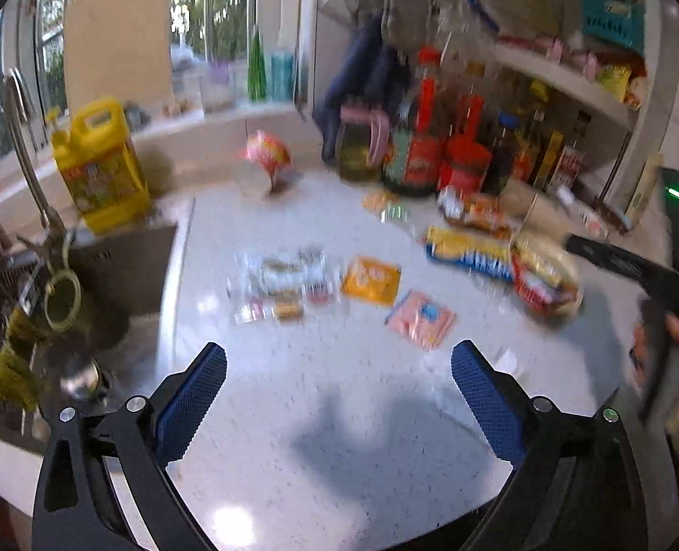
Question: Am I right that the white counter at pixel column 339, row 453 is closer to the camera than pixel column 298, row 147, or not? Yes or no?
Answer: Yes.

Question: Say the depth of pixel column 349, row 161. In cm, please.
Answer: 45.1 cm.

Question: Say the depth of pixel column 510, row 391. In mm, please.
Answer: About 72 mm from the camera.

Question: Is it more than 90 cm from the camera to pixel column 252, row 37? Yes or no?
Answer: No.

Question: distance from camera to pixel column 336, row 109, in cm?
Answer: Roughly 40.7 cm from the viewpoint.

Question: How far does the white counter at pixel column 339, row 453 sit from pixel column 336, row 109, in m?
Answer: Approximately 0.462 m.

